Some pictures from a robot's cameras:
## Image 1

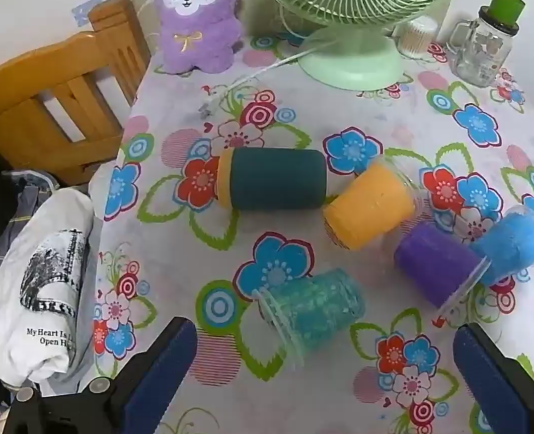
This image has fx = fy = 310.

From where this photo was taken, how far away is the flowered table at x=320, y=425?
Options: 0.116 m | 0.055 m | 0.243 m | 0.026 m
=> 0.243 m
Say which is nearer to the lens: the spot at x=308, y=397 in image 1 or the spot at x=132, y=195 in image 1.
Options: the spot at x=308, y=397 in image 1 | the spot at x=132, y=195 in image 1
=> the spot at x=308, y=397 in image 1
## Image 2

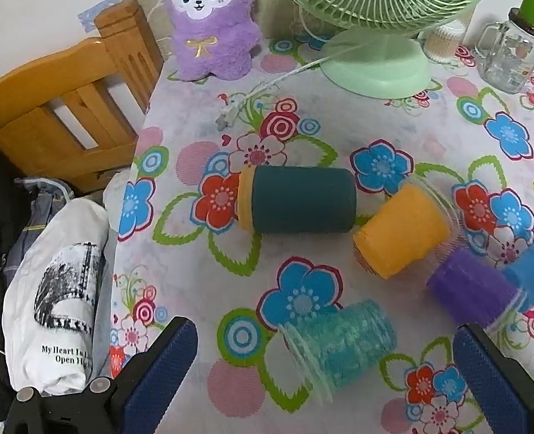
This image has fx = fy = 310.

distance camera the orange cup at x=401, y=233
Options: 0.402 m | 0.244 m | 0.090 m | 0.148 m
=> 0.244 m
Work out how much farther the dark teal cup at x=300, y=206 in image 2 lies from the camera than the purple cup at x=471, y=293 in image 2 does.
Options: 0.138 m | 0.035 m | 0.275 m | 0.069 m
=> 0.069 m
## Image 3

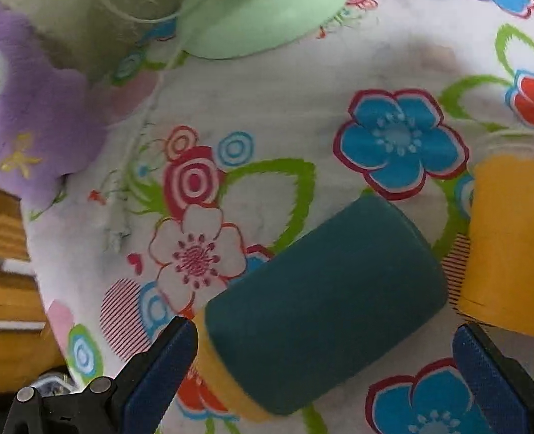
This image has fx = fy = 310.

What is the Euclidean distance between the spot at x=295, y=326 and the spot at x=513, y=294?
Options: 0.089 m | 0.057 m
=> 0.089 m
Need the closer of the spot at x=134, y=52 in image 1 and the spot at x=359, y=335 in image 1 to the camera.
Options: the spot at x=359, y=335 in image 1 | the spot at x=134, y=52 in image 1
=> the spot at x=359, y=335 in image 1
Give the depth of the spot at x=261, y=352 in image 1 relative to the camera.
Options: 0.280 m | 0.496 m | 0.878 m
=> 0.280 m
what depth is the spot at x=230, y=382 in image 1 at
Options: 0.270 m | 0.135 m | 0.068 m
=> 0.270 m
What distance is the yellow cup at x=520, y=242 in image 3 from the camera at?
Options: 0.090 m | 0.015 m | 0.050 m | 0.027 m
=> 0.090 m
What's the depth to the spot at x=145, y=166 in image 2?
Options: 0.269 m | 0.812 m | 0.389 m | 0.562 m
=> 0.389 m
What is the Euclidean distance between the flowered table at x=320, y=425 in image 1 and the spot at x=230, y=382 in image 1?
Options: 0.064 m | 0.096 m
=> 0.096 m
